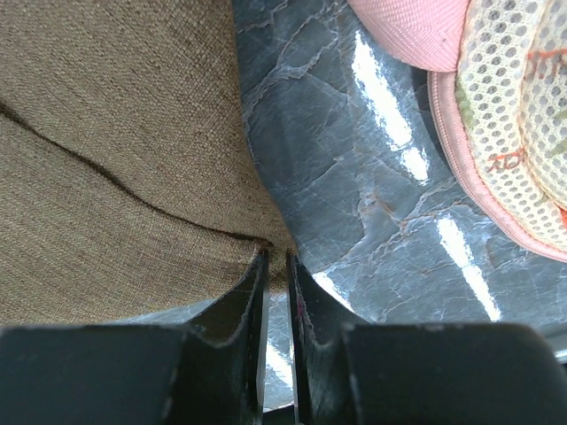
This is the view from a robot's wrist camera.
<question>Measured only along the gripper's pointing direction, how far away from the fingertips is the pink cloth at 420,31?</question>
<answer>13 millimetres</answer>
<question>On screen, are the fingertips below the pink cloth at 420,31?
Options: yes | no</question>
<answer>yes</answer>
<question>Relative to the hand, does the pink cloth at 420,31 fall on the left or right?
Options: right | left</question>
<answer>right</answer>
